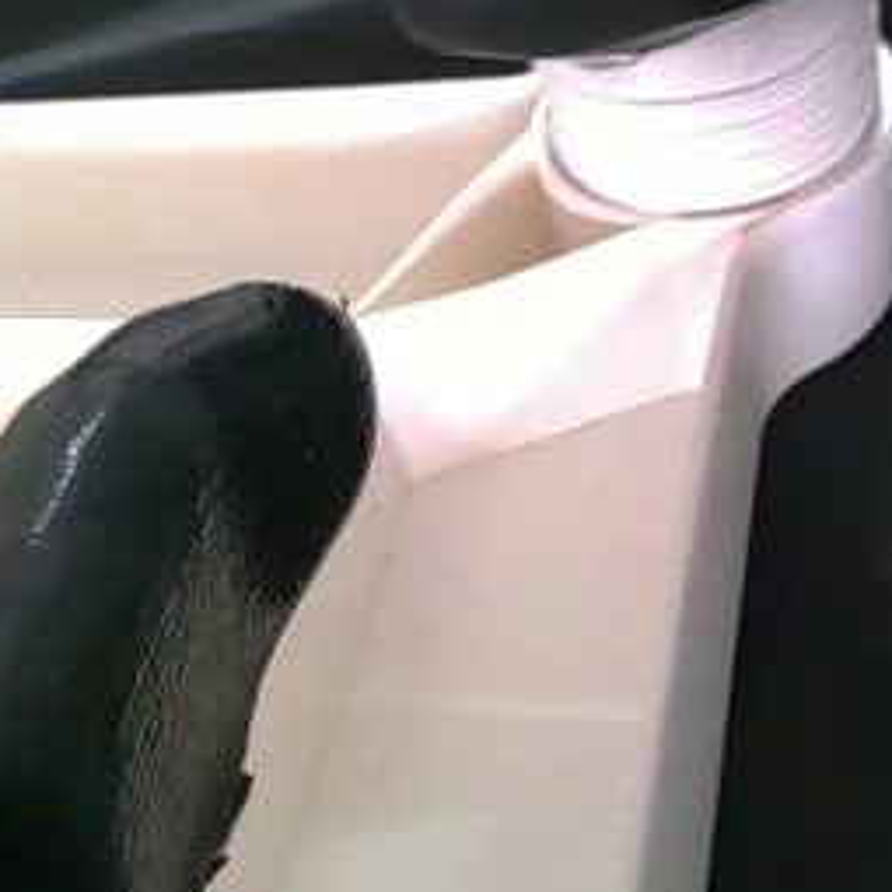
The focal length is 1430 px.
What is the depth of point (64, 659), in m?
0.060
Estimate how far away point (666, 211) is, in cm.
22.1
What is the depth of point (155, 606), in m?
0.066
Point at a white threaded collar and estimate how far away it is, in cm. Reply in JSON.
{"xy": [718, 113], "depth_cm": 21.0}
